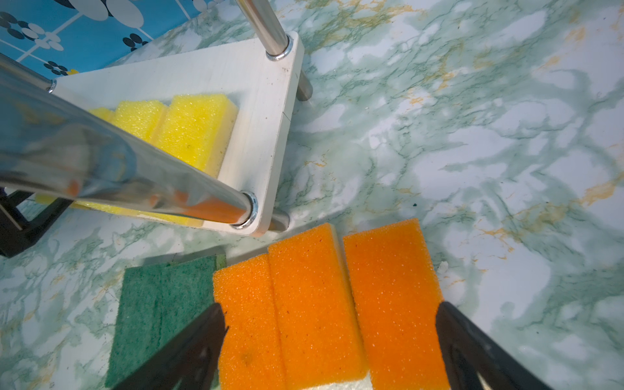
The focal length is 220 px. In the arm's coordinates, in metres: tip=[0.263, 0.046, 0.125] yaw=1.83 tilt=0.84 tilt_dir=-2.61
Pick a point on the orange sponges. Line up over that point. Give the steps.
Orange sponges: at (314, 296)
Where the gripper would land: (360, 292)
Gap right in the image ≈ -0.040 m
Gap up in the image ≈ -0.004 m
Image right, in the arm's axes = (cos(yaw), sin(yaw)) = (cos(1.83), sin(1.83)) = (-0.256, 0.967)
Image up, in the arm's axes = (-sin(yaw), cos(yaw)) = (-0.967, -0.256)
Move = gap right * image right + gap up * image up = -0.040 * (-0.256, 0.967) + (-0.004) * (-0.967, -0.256) = (0.014, -0.038) m
Target = tip + move = (0.263, 0.046) + (0.014, -0.038) = (0.277, 0.008) m
Length of the move = sqrt(0.014^2 + (-0.038)^2) = 0.040 m
Lined up before the move (within 0.02 m)? 0.040 >= 0.02, so no
